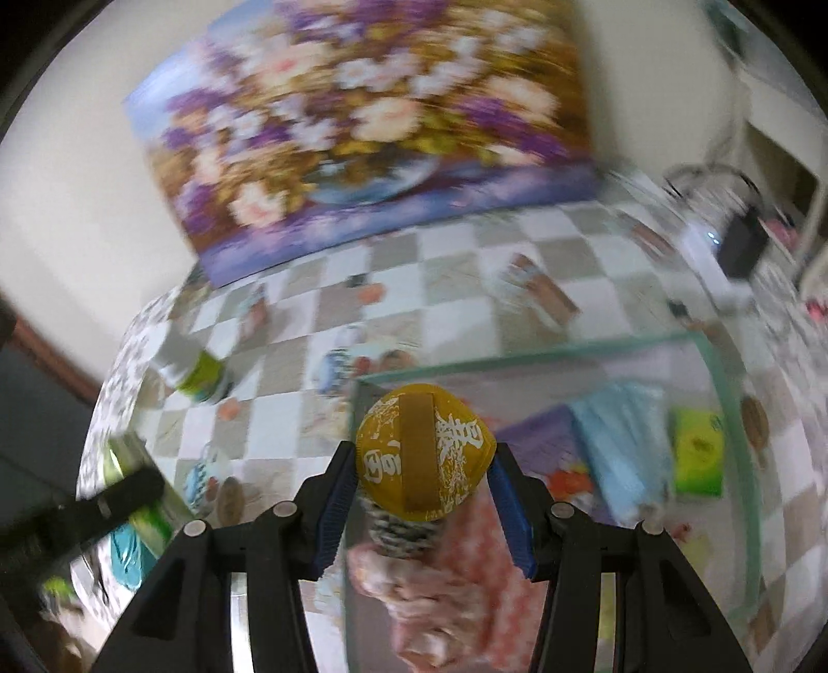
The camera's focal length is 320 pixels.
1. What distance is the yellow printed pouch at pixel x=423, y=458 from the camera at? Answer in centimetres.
10.9 centimetres.
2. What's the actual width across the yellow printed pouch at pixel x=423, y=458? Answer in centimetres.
About 5.0 centimetres, judging by the image.
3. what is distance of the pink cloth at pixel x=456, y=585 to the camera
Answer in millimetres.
The depth is 151 millimetres.
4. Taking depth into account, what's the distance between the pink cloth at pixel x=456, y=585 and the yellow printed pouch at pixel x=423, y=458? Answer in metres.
Around 0.105 metres.
